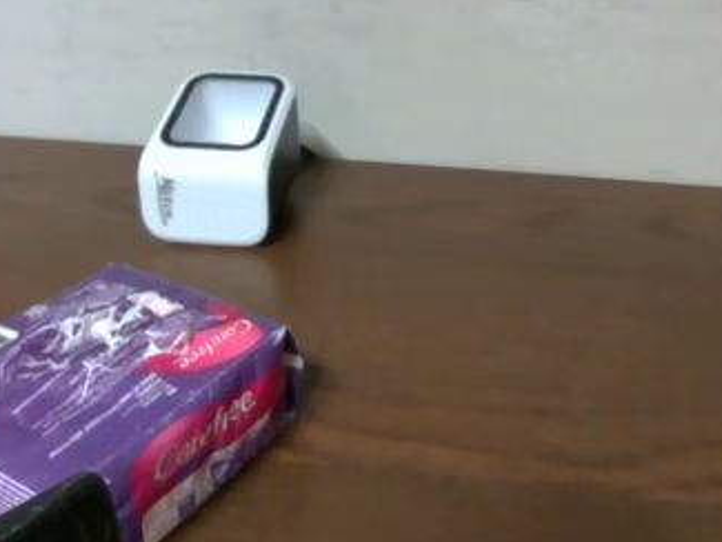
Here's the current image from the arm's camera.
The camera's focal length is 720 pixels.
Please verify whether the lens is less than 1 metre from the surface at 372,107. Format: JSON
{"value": true}

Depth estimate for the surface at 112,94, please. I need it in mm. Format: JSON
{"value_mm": 657}

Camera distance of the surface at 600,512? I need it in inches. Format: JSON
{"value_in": 11.5}

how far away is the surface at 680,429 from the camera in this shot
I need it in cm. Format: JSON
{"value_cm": 32.9}

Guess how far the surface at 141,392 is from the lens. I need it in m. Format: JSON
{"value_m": 0.291}

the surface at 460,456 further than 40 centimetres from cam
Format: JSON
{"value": false}

